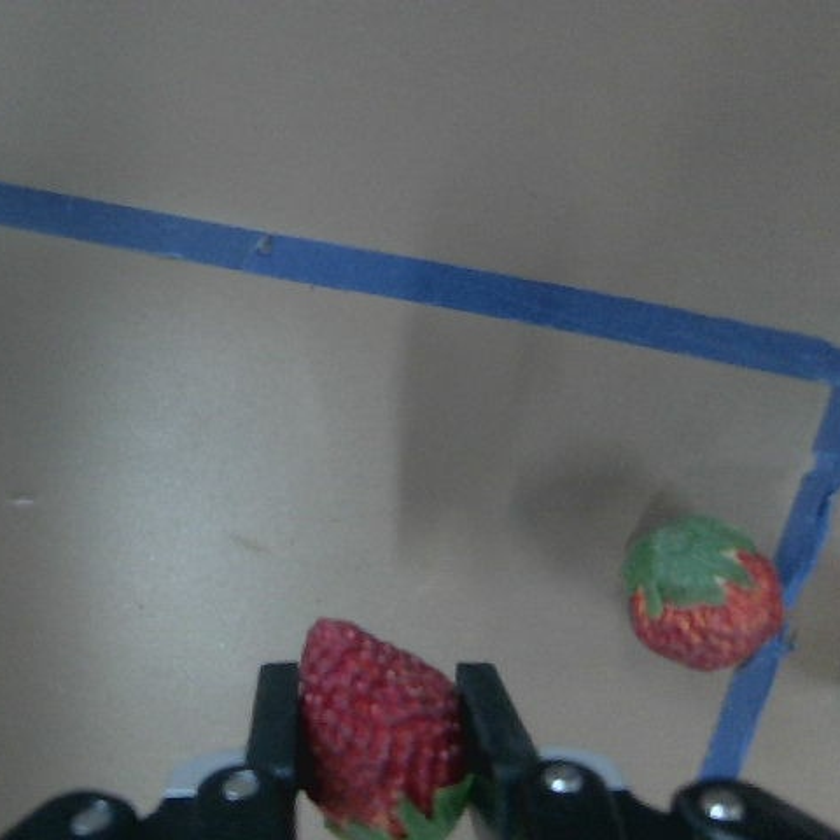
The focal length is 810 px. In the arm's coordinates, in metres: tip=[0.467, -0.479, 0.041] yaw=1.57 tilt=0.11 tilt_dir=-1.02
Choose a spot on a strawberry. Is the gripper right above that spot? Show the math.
Strawberry: pixel (704, 594)
Where the gripper would land: (382, 624)
Error right in the picture ≈ 0.067 m
Error up in the picture ≈ 0.020 m
Picture right, in the arm's axes = (cos(yaw), sin(yaw)) = (cos(1.57), sin(1.57)) = (0.001, 1.000)
Picture up, in the arm's axes = (-sin(yaw), cos(yaw)) = (-1.000, 0.001)
Move = error right * picture right + error up * picture up = 0.067 * (0.001, 1.000) + 0.020 * (-1.000, 0.001) = (-0.020, 0.067) m
Target = tip + move = (0.467, -0.479) + (-0.020, 0.067) = (0.447, -0.412) m
Length of the move = sqrt((-0.020)^2 + 0.067^2) = 0.070 m
Lined up (within 0.02 m)? 0.070 >= 0.02, so no
